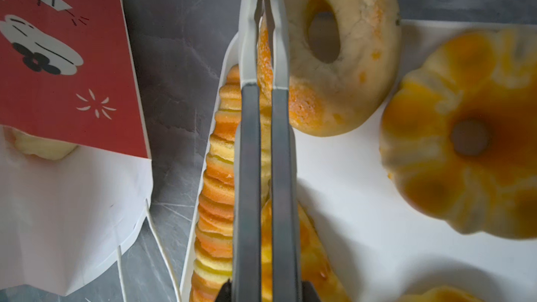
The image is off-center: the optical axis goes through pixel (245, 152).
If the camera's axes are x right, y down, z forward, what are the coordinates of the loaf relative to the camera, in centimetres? (-3.5, 2.4, 18.1)
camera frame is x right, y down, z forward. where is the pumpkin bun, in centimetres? (11.2, -0.7, 12.2)
